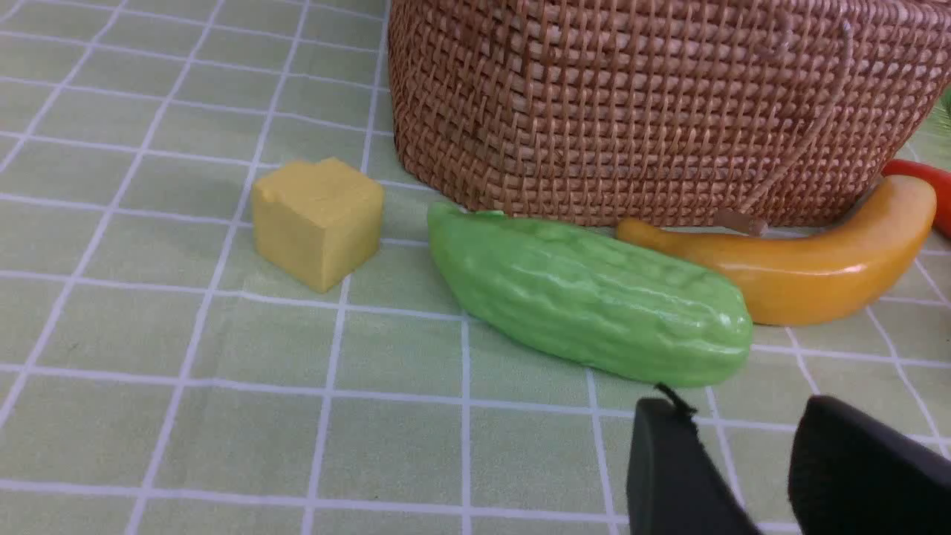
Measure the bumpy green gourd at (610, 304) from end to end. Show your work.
Actual size ≈ 12.3 cm
Endpoints: (430, 248), (749, 348)
Size in the image = √((749 - 430)² + (348 - 248)²) = 334 px
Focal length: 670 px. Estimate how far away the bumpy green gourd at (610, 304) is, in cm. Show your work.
Distance = focal length × actual size / size in the image = 670 × 12.3 / 334 = 24.7 cm
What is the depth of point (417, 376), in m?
0.24
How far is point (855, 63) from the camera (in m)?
0.27
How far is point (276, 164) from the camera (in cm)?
30.5
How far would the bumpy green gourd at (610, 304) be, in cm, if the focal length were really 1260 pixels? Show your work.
Distance = focal length × actual size / size in the image = 1260 × 12.3 / 334 = 46.4 cm
